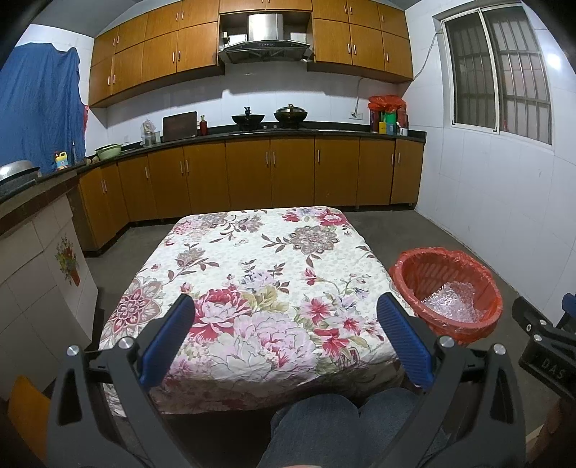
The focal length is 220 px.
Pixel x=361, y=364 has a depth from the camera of 25.8 cm.
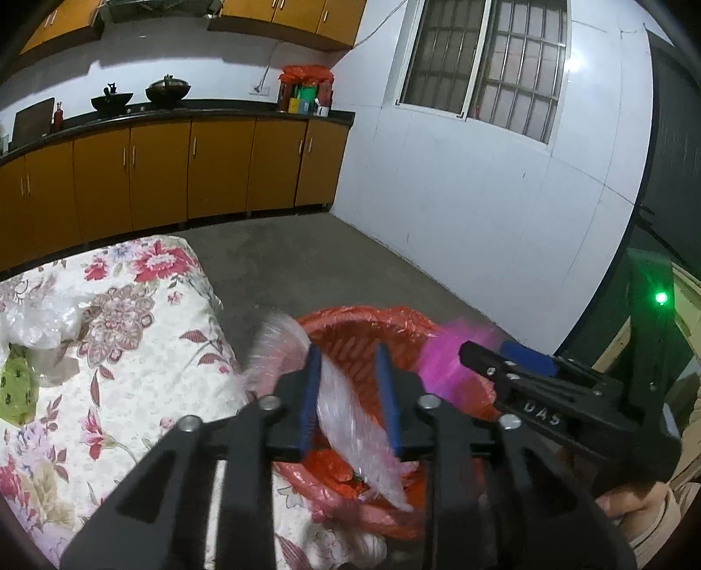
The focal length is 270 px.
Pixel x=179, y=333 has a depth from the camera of 26.3 cm.
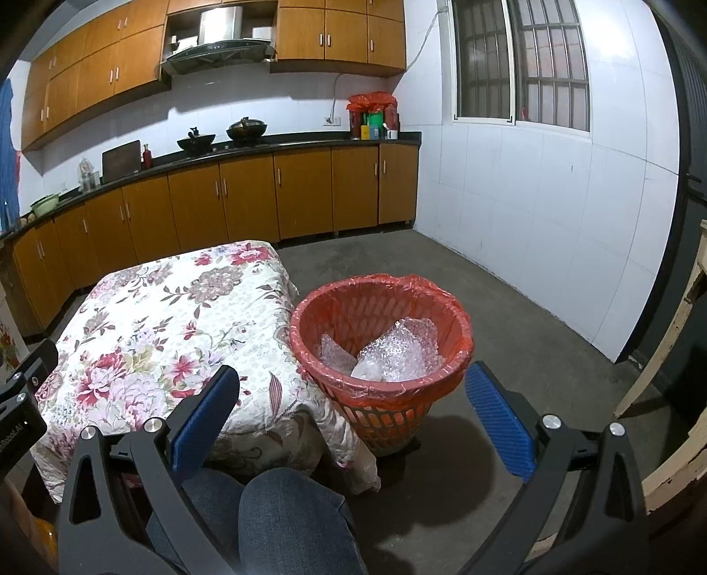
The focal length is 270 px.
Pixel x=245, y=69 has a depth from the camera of 163.1 cm.
